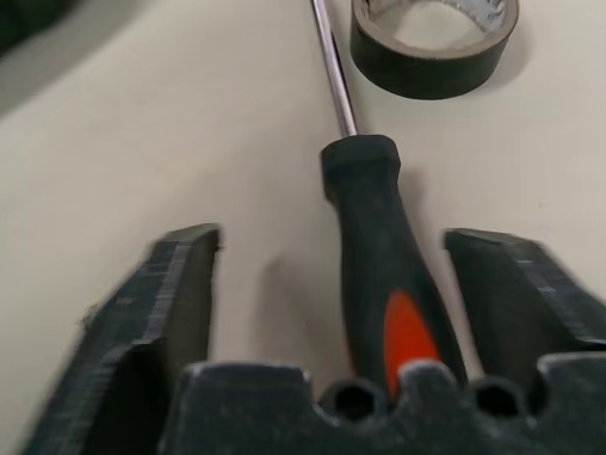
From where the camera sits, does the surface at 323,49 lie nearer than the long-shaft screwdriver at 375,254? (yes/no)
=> No.
